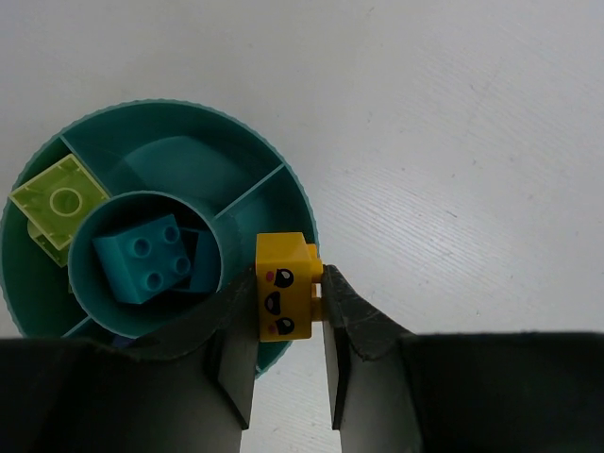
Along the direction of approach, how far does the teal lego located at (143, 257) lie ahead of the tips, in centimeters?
0.8 centimeters
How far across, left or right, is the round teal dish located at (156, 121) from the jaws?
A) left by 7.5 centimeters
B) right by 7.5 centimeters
A)
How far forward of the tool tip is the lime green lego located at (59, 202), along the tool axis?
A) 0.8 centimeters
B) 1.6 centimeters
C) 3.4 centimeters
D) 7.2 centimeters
C)
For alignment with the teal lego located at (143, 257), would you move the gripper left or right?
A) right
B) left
B)
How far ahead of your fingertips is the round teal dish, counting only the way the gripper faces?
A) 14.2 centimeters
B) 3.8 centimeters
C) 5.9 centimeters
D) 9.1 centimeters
D)
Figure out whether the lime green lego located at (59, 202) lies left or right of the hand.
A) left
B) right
A)
